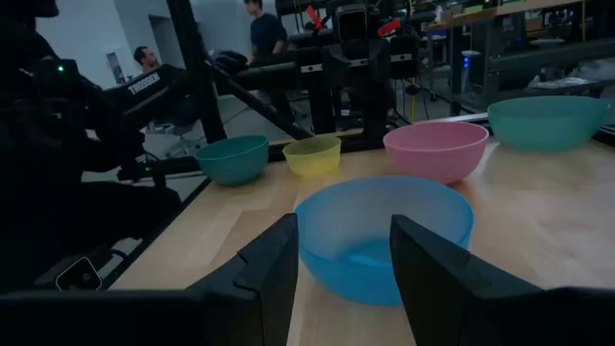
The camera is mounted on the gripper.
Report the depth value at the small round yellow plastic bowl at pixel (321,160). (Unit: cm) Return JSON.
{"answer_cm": 58.8}
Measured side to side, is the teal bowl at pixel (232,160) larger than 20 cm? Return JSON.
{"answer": false}
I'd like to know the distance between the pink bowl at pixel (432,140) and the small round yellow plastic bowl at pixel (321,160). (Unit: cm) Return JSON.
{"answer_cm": 19.8}
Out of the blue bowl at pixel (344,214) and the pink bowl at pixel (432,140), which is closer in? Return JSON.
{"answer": "blue bowl"}
